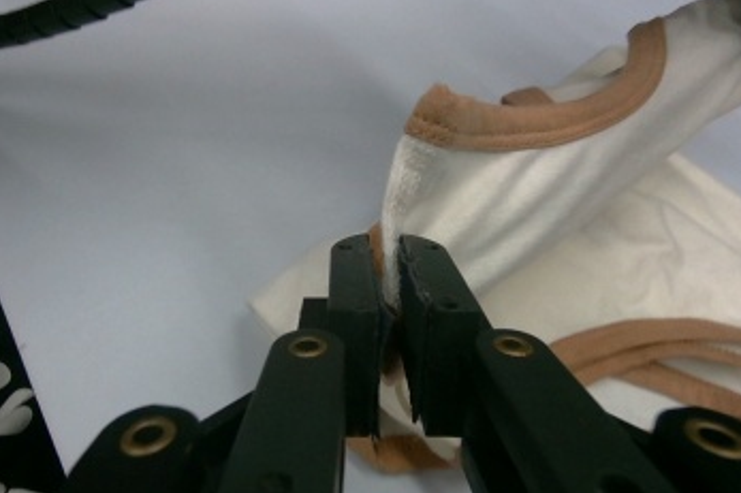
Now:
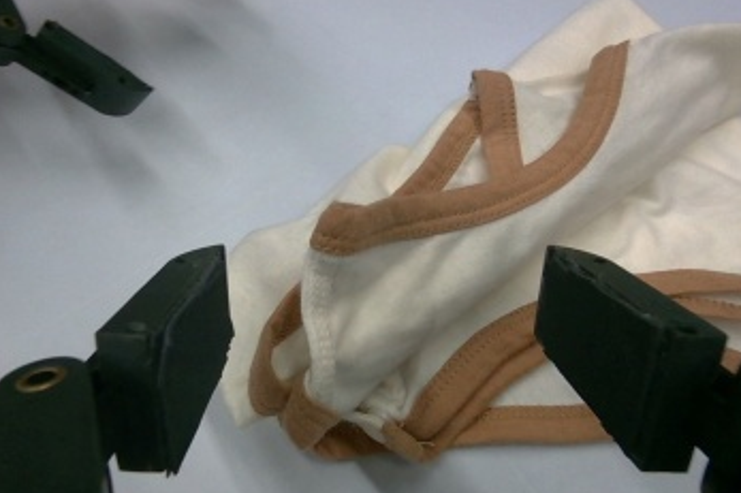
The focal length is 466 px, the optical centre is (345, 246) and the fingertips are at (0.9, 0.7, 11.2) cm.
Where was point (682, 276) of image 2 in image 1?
[692, 323]
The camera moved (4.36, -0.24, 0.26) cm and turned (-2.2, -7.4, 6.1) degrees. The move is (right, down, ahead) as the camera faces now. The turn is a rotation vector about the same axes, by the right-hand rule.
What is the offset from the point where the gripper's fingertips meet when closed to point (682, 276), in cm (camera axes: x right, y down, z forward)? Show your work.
Same point in image 1: (692, 323)
Lens distortion: small
Corrected for the turn = (692, 323) rotated by (2.2, 7.4, -6.1) degrees = (800, 268)
Disparity in x = 800 − 682 = 118 px
Pixels from centre = 800 − 345 = 455 px
Depth = (focal length × move right − pixels from centre × move ahead) / disparity = (466 × 4.36 − 455 × 0.26) / 118 = (2031.76 − 118.3) / 118 = 1913.46 / 118 = 16.2 cm
Right of the camera ≈ 11.9 cm
Down from the camera ≈ 1.0 cm
Offset = (right, down, depth) − fingertips = (11.9, 1.0, 16.2) − (0.9, 0.7, 11.2) = (11.0, 0.3, 5.0) cm
Would closing now pinch that exact spot? no
